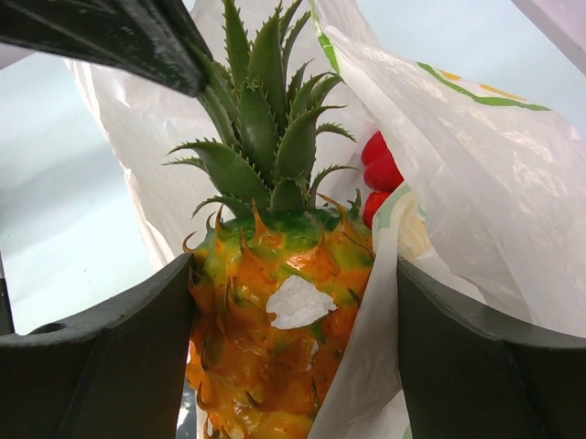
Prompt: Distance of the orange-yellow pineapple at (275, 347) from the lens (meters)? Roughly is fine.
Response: Around 0.13 m.

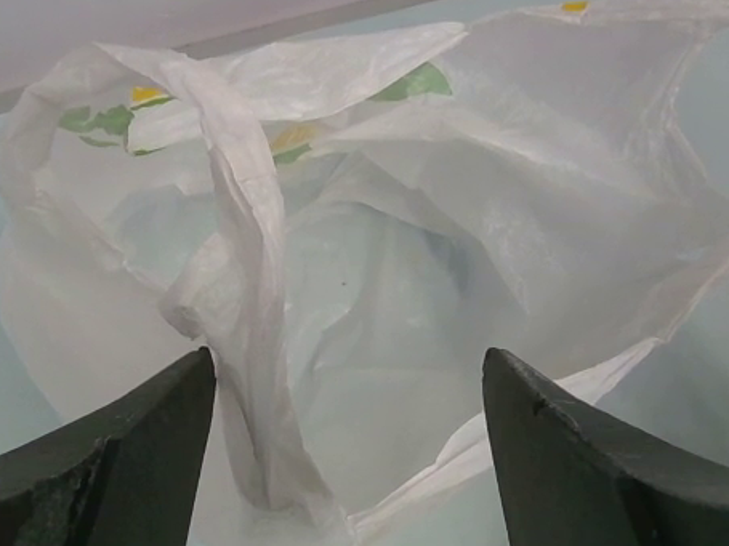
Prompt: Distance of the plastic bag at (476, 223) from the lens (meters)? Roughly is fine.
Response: Around 0.42 m.

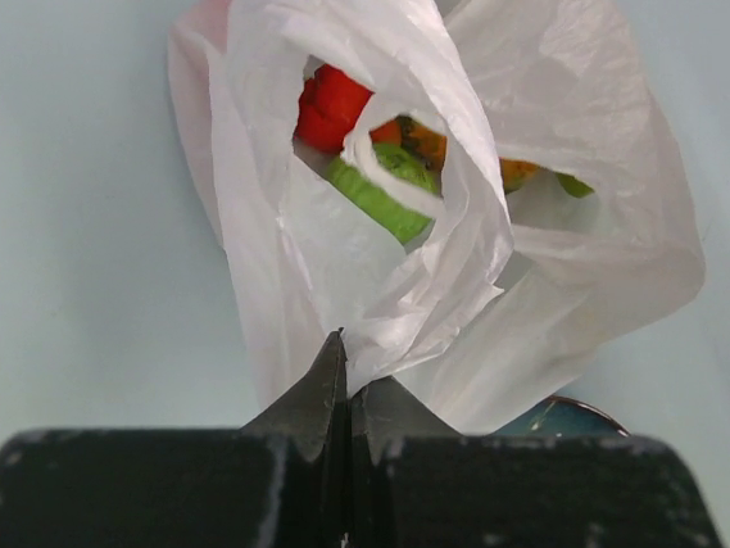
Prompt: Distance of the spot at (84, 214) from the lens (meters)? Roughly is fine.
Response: Around 0.30 m.

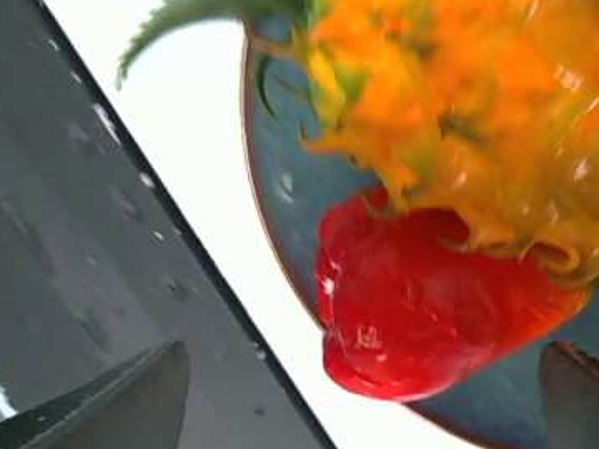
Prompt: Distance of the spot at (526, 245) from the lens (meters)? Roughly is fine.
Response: Around 0.13 m.

